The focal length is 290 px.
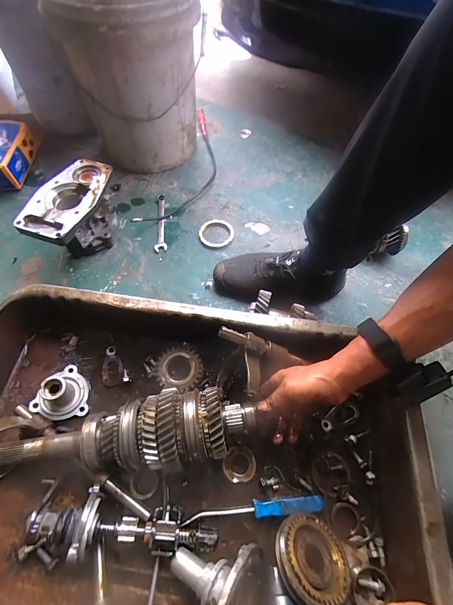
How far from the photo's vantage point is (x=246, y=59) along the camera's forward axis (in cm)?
120.1

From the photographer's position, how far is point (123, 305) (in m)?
0.439

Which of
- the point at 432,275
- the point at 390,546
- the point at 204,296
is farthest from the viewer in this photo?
the point at 204,296

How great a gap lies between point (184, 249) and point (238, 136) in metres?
0.440

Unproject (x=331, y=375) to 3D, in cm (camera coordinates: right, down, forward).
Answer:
(13.0, 9.0, 35.5)

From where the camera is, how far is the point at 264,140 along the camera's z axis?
0.807 meters

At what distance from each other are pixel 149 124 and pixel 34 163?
0.325 meters

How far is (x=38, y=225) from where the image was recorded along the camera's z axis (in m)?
0.508

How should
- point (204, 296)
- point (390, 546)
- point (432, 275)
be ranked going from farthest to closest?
point (204, 296)
point (390, 546)
point (432, 275)

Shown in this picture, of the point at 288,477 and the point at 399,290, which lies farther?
the point at 399,290

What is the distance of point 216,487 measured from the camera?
1.339 ft

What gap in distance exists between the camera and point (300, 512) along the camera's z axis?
1.259 ft

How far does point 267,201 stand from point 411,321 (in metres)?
0.473

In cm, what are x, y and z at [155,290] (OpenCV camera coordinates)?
(-14.2, -2.5, 56.8)

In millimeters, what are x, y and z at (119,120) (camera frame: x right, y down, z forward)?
(-228, -390, 609)

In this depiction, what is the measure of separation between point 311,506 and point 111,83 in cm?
78.9

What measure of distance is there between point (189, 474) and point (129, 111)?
0.685 meters

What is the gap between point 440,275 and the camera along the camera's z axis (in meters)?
0.316

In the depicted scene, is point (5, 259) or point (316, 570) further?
point (5, 259)

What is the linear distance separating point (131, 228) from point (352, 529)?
2.150 feet

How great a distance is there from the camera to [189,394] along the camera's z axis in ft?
1.340

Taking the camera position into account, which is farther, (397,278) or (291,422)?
(397,278)

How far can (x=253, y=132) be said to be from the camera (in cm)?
82.3
